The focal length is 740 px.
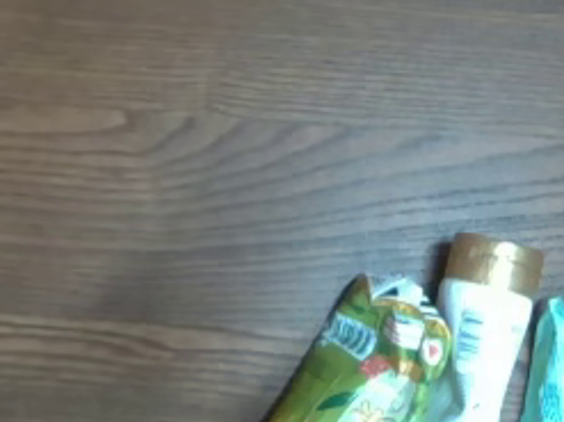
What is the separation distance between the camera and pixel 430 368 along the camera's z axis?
0.370m

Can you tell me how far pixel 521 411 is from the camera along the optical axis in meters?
0.405

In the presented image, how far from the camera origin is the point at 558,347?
386mm

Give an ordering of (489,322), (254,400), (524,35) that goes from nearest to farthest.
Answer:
1. (489,322)
2. (254,400)
3. (524,35)

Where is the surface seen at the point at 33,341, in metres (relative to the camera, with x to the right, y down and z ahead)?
(-0.138, 0.072, 0.418)

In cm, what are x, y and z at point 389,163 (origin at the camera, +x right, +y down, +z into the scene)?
(6.3, -2.8, 43.5)

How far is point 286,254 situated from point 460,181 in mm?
110

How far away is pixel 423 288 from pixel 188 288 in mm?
133

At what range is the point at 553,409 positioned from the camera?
38.4cm

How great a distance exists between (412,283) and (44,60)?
0.833 ft

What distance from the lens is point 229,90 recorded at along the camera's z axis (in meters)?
0.442

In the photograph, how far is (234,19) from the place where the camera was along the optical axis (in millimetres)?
450

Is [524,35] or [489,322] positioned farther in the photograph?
[524,35]

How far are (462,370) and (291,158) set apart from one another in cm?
15.3

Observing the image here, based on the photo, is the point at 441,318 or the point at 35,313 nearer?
the point at 441,318

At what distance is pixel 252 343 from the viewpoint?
41.8cm

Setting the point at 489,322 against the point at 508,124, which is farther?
the point at 508,124

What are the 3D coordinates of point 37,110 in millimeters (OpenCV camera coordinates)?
(-145, -60, 440)

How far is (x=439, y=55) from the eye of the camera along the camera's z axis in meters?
0.446

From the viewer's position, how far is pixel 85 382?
1.360ft

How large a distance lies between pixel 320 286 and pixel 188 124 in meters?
0.123

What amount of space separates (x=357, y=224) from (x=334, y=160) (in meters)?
0.040

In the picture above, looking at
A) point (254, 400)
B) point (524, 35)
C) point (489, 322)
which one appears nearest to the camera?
point (489, 322)
